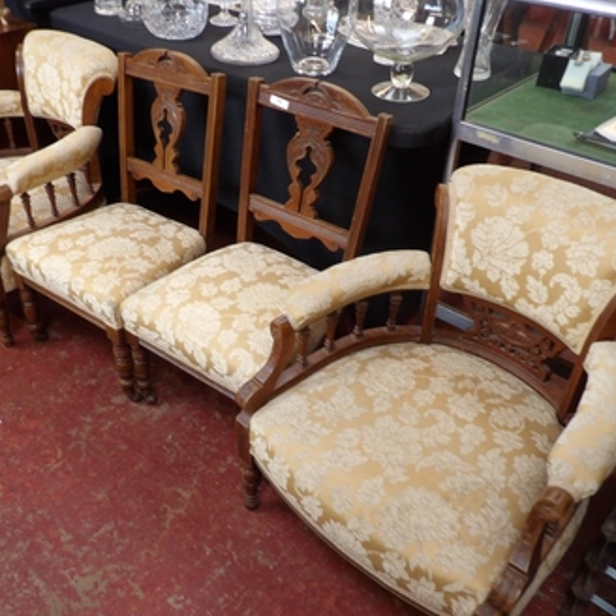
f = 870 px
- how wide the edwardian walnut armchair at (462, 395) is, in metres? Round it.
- 0.6 meters.
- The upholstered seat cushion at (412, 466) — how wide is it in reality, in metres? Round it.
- 0.5 meters.
